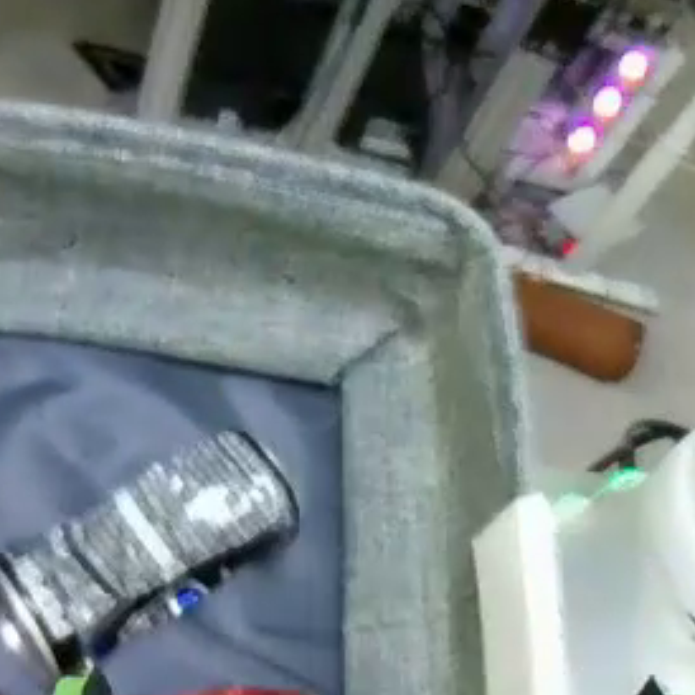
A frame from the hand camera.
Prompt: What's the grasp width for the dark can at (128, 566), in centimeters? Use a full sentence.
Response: In reality, the dark can at (128, 566) is 4.9 cm wide.

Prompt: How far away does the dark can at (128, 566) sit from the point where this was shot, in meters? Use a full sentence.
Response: From where the picture was taken, the dark can at (128, 566) is about 0.323 m away.

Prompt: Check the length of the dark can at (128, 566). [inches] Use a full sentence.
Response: At its longest, the dark can at (128, 566) measures roughly 4.9 in.

